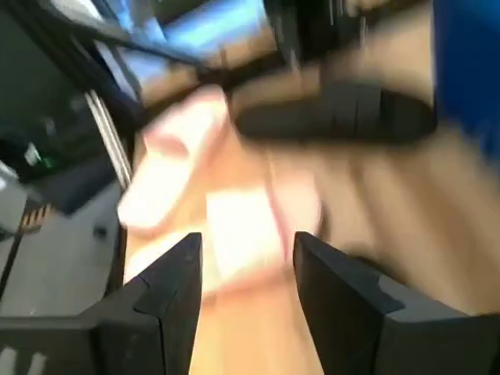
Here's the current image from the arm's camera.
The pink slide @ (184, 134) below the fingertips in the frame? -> No.
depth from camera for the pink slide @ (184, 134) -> About 49.5 centimeters.
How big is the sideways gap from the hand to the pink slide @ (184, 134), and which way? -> Left by 6.2 centimeters.
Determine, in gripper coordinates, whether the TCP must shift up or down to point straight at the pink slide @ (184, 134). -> Down.
